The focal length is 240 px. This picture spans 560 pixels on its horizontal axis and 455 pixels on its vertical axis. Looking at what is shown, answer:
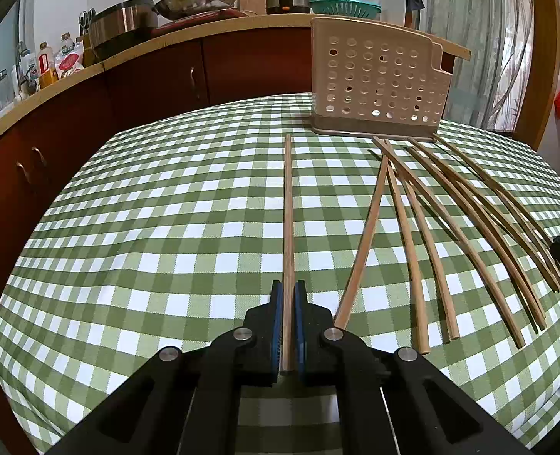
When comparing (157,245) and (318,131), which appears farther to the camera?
(318,131)

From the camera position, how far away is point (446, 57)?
0.427 m

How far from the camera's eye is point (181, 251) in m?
0.154

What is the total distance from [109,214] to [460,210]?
337 mm

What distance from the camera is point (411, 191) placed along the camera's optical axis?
0.606 feet

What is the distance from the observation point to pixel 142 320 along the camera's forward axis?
0.390ft

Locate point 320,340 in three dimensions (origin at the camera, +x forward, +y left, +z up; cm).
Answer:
(7.2, -1.3, -3.8)

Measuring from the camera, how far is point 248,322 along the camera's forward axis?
0.282 feet

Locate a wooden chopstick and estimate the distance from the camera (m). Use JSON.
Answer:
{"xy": [288, 220], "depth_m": 0.169}

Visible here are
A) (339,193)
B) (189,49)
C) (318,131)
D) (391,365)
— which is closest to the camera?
(391,365)

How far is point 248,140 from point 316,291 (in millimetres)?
204

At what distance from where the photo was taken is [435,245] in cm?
14.1

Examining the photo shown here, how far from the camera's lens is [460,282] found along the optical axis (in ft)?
0.404

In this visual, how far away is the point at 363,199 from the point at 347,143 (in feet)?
0.350

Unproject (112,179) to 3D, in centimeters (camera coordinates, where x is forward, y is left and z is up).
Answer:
(23.9, 21.1, 6.1)

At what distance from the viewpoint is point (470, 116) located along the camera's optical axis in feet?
3.773

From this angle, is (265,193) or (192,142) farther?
(192,142)

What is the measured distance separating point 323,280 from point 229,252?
0.063m
